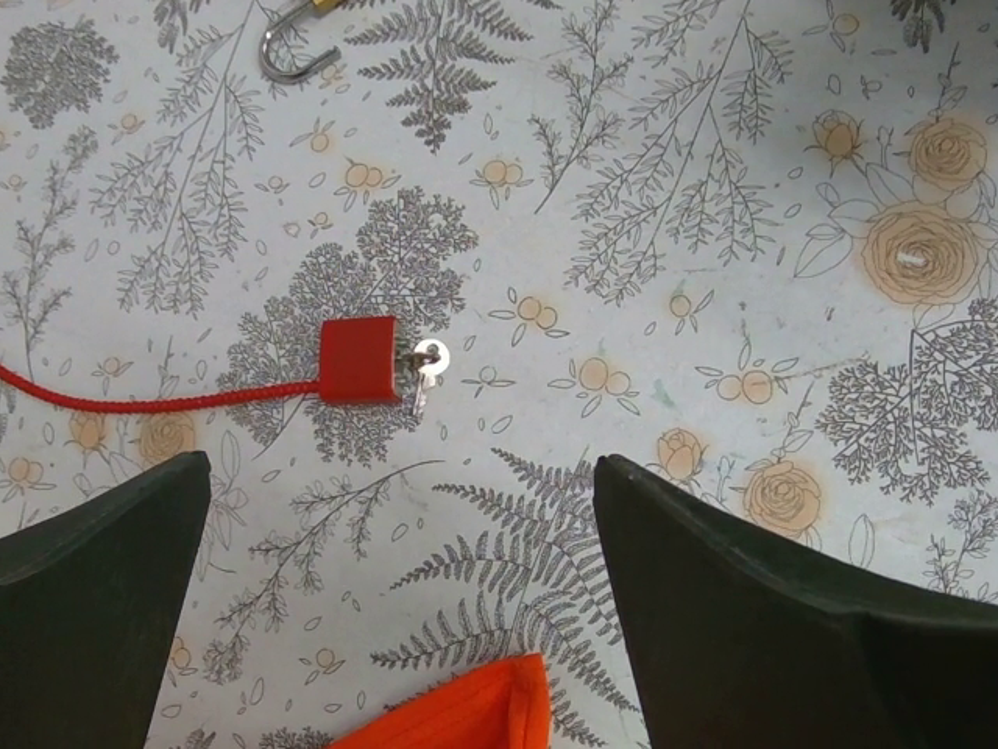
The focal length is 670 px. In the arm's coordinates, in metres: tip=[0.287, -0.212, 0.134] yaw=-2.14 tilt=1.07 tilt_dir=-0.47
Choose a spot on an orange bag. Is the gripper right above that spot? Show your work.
Orange bag: pixel (488, 710)
Going straight down, the gripper lands at: (459, 484)
Error right in the image ~ 0.011 m
Error up in the image ~ -0.083 m
Image right, in the arm's axes = (cos(yaw), sin(yaw)) = (cos(-2.14), sin(-2.14)) = (-0.539, -0.842)
Image up, in the arm's axes = (-sin(yaw), cos(yaw)) = (0.842, -0.539)
Move = error right * image right + error up * image up = 0.011 * (-0.539, -0.842) + (-0.083) * (0.842, -0.539) = (-0.076, 0.035) m
New position = tip + move = (0.287, -0.212) + (-0.076, 0.035) = (0.211, -0.177) m
Length of the move = sqrt((-0.076)**2 + 0.035**2) = 0.084 m
Lined up (within 0.02 m)? 0.084 >= 0.02, so no
